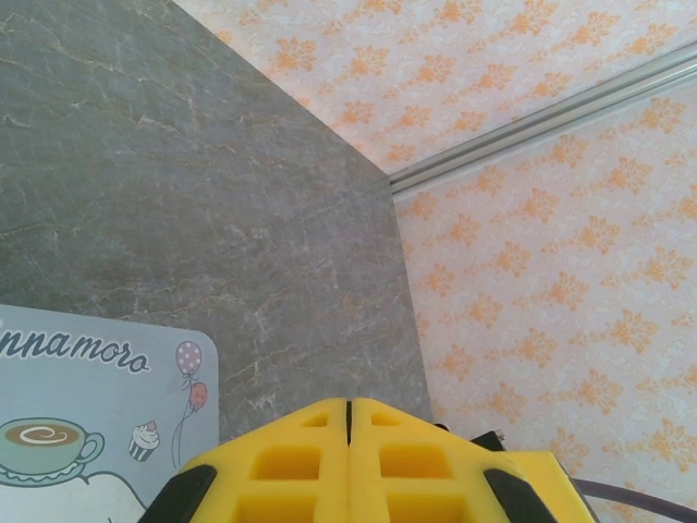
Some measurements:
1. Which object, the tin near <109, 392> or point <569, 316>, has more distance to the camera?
point <569, 316>
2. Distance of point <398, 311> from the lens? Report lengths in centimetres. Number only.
63.2
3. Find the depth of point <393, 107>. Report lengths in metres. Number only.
0.623
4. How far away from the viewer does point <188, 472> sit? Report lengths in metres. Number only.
0.062
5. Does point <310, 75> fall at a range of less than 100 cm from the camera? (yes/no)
yes
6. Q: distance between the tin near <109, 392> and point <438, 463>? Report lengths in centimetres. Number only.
16.0
